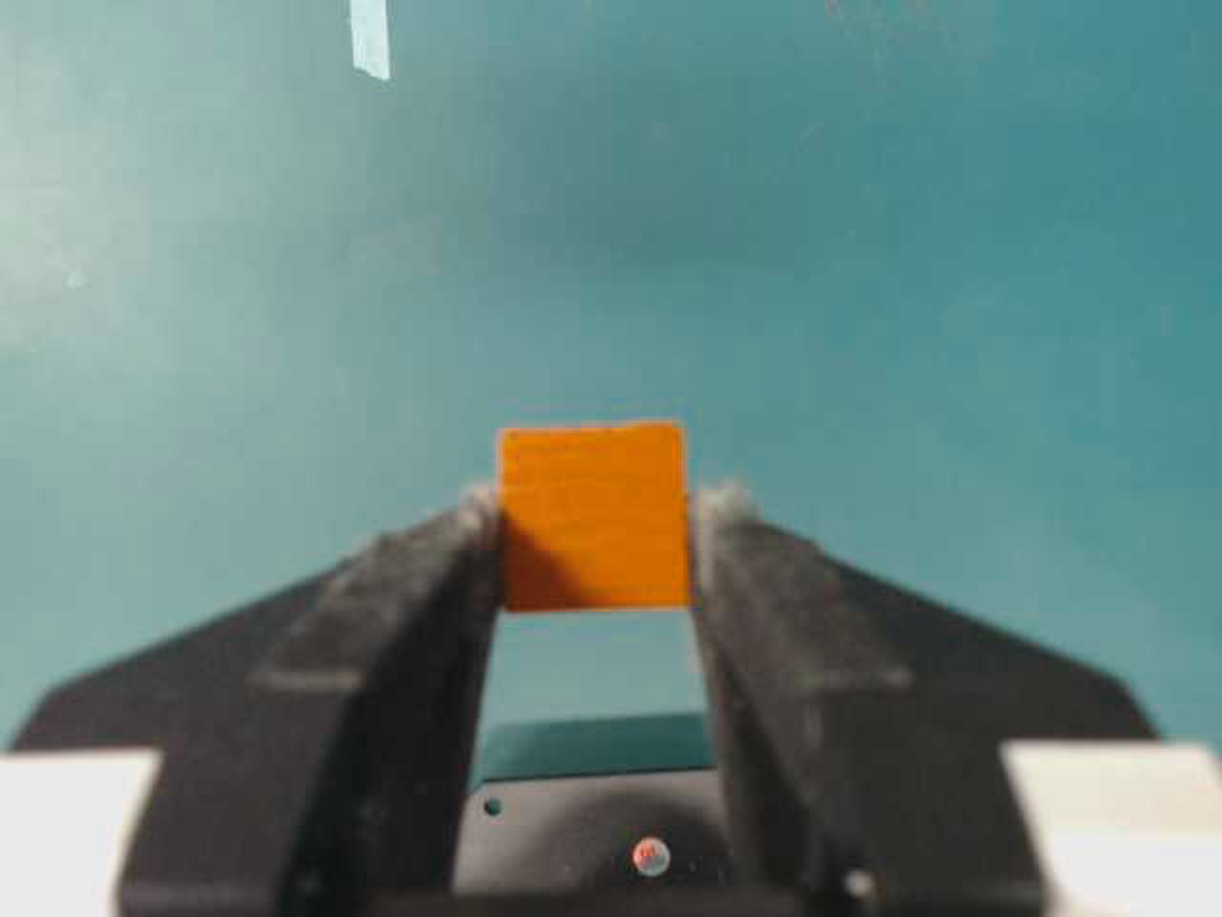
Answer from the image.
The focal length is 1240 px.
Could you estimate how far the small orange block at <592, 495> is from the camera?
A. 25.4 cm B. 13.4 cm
B
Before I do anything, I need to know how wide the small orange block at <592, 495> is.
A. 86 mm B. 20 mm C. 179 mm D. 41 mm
B
